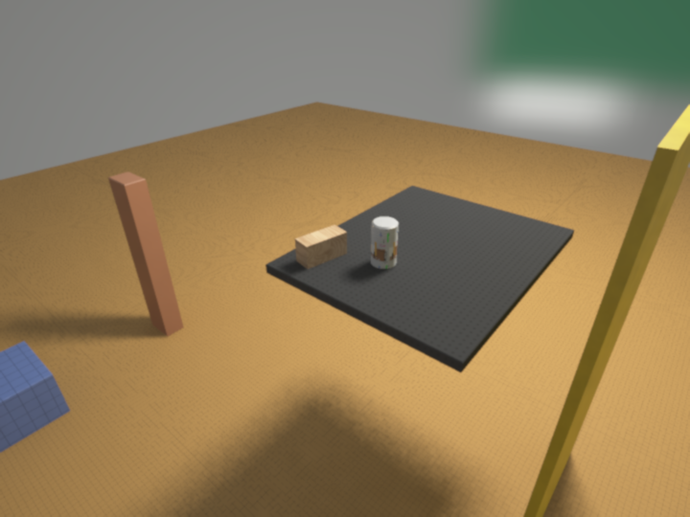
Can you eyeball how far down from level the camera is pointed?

31 degrees.

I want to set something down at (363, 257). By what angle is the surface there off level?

0 degrees.

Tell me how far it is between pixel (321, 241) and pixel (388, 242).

171 millimetres.

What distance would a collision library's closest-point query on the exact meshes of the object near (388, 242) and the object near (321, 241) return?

75 millimetres.

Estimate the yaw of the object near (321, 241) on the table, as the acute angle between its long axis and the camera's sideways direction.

38 degrees.

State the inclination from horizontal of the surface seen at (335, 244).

90 degrees.

